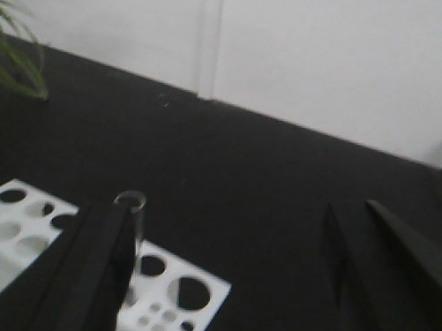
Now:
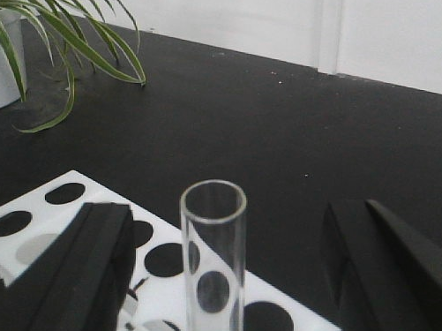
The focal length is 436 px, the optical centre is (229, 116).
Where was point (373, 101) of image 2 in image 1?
[237, 123]
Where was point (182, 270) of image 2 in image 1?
hidden
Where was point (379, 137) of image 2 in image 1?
[239, 152]
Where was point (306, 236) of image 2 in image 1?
[181, 224]
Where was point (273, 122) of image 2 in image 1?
[160, 138]
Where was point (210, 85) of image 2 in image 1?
[107, 103]
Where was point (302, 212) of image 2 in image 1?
[179, 207]
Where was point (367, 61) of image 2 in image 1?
[235, 91]
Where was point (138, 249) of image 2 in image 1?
hidden
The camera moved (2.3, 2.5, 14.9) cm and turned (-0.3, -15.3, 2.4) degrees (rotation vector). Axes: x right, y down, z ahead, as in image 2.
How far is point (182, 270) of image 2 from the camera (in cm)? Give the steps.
Same point in image 1: hidden, so can't triangulate
Depth ~ 21.0 cm
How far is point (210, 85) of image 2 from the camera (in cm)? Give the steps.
Same point in image 1: (107, 103)
Lens distortion: small
Corrected for the turn = (107, 103) rotated by (0.3, 15.3, -2.4) degrees = (226, 104)
Disparity in y = 104 - 85 = 19 px
Pixels from centre = 104 - 116 = -12 px
Depth = (focal length * move down - pixels from centre * move ahead) / disparity = (436 * 2.5 - (-12) * 14.9) / 19 = (1090 - (-178.8)) / 19 = 1268.8 / 19 = 66.8 cm
